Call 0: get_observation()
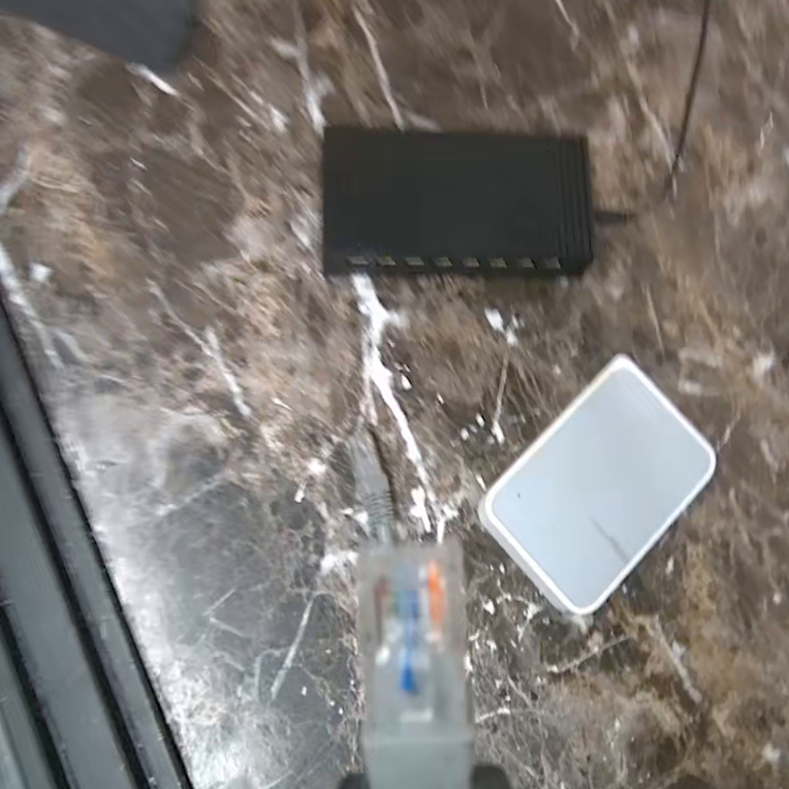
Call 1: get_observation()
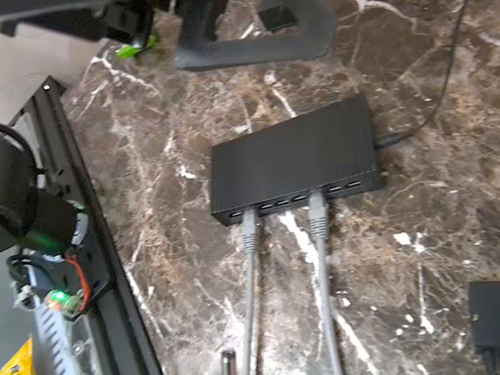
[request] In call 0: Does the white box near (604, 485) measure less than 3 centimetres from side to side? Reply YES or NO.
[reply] NO
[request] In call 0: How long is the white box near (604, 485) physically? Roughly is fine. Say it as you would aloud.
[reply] eleven centimetres
